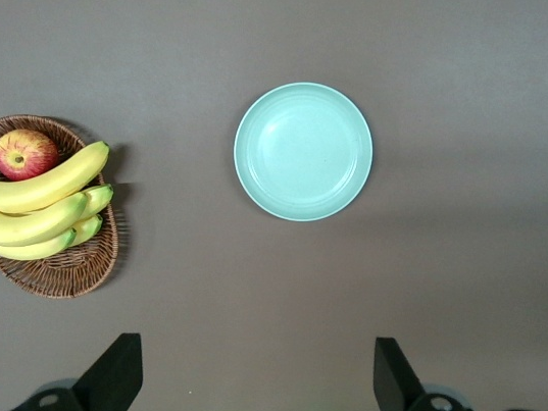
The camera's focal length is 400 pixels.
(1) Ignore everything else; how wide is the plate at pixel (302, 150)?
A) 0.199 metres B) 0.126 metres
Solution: A
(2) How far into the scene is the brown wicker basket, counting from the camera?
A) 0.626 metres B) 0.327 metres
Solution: A
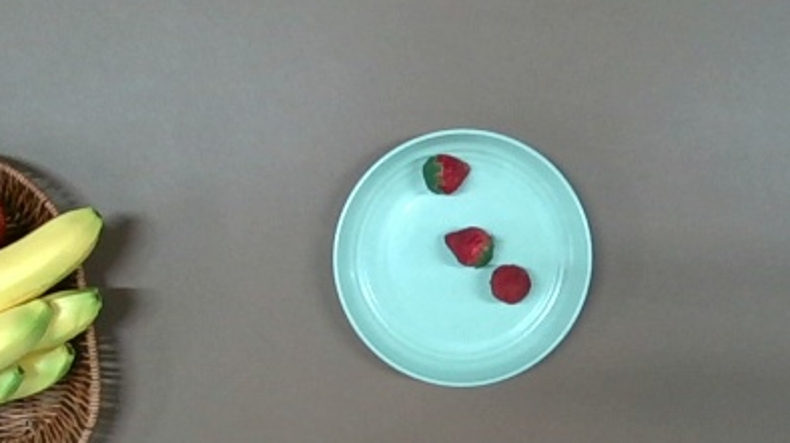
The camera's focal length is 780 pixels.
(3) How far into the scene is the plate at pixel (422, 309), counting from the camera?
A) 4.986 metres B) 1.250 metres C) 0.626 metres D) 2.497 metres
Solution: C
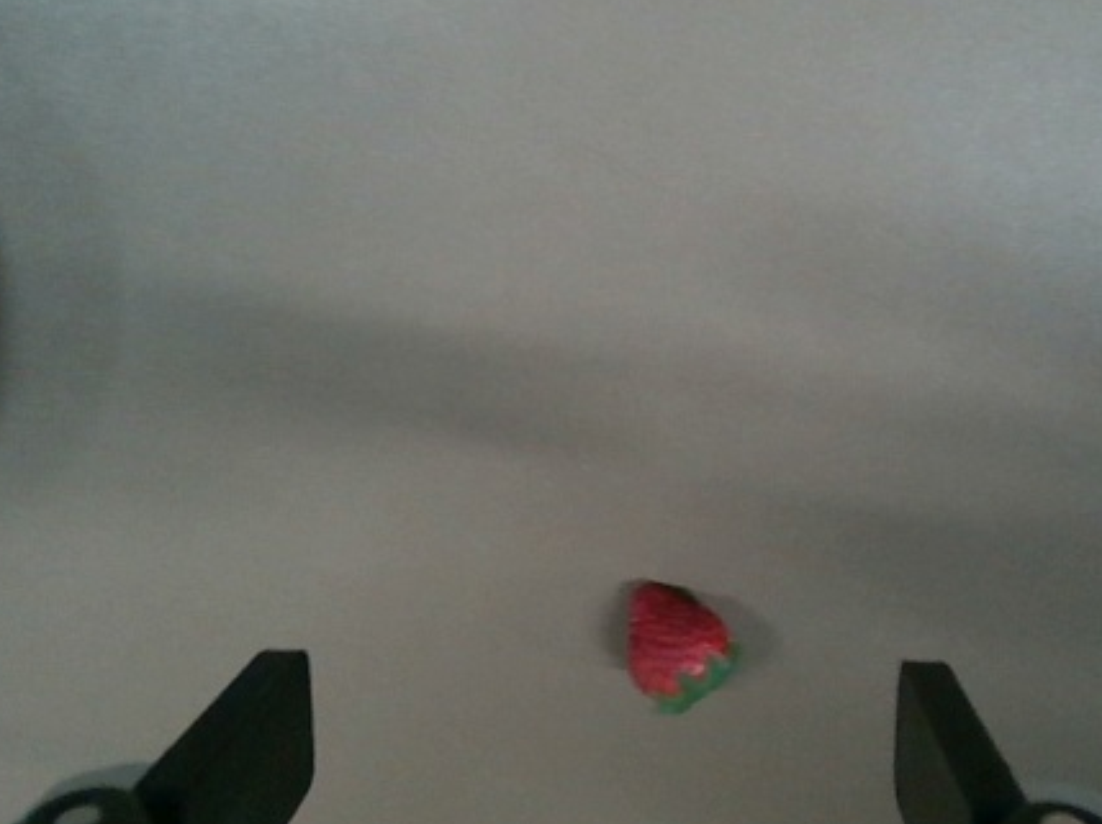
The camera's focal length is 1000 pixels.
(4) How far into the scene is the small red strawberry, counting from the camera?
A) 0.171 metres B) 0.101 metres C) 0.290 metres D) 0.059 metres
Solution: C
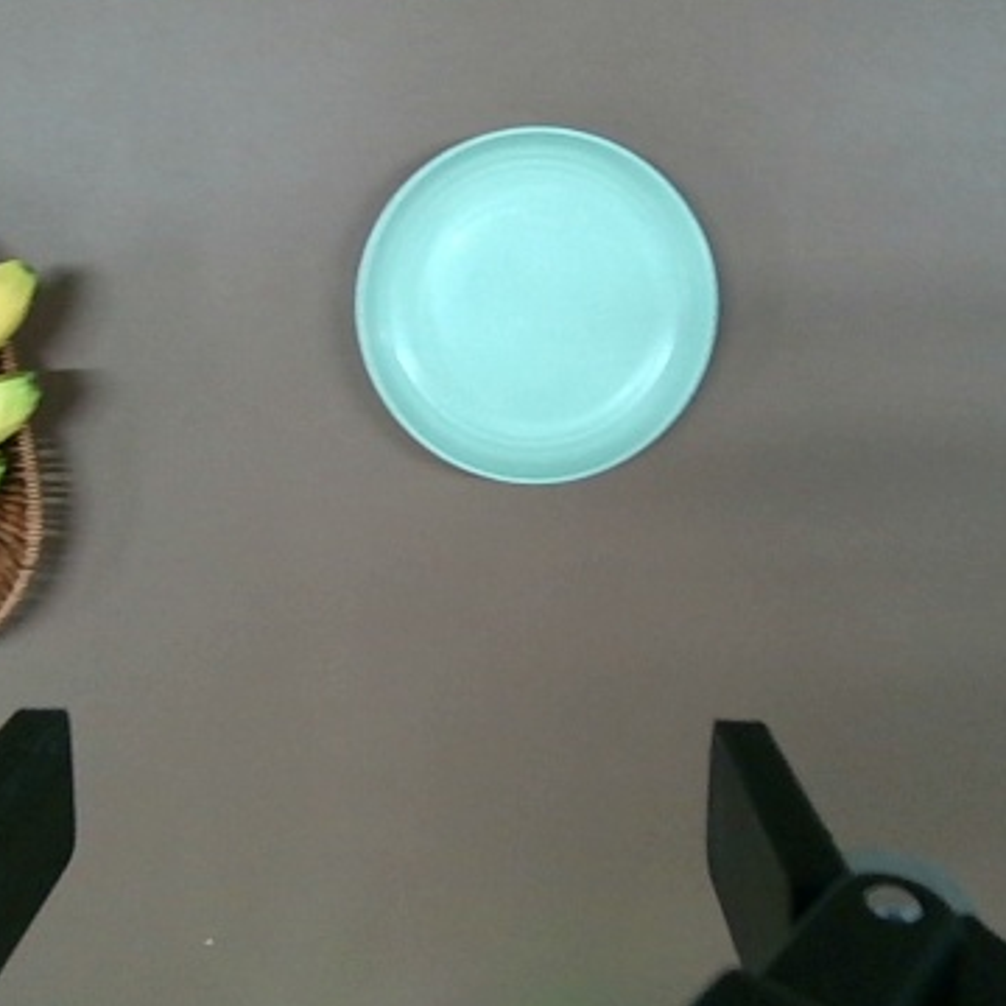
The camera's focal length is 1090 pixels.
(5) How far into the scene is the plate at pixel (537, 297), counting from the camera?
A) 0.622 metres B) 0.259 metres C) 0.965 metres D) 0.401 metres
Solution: A
